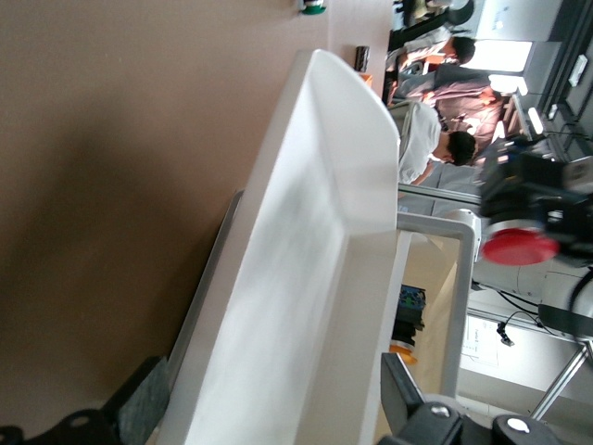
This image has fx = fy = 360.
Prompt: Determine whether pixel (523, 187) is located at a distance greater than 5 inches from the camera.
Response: yes

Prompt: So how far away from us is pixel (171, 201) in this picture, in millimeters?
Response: Looks like 348 millimeters.

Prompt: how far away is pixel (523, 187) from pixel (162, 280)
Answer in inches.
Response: About 13.7 inches, straight-line.

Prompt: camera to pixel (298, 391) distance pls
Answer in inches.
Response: 13.8 inches, roughly.

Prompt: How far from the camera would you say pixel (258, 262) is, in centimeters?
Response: Approximately 22.5 centimeters.

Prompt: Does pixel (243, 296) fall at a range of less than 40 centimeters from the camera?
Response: yes

